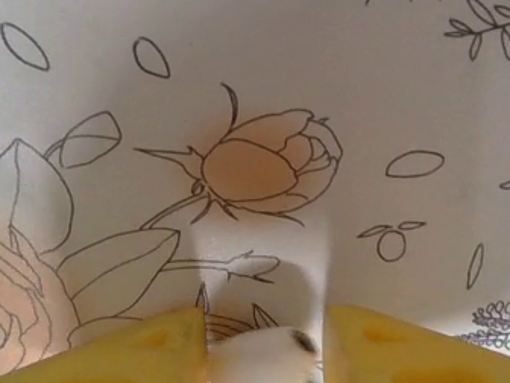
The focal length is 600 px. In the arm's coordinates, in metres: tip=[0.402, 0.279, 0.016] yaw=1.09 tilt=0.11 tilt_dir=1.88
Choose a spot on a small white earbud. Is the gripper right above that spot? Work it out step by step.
Small white earbud: pixel (258, 370)
Where the gripper would land: (265, 333)
Gap right in the image ≈ -0.001 m
Gap up in the image ≈ -0.006 m
Image right, in the arm's axes = (cos(yaw), sin(yaw)) = (cos(1.09), sin(1.09)) = (0.462, 0.887)
Image up, in the arm's axes = (-sin(yaw), cos(yaw)) = (-0.887, 0.462)
Move = gap right · image right + gap up · image up = -0.001 · (0.462, 0.887) + (-0.006) · (-0.887, 0.462) = (0.005, -0.004) m
New position = tip + move = (0.402, 0.279) + (0.005, -0.004) = (0.407, 0.275) m
Length of the move = √(0.005² + (-0.004)²) = 0.006 m
Lined up (within 0.02 m)? 0.006 < 0.02, so yes
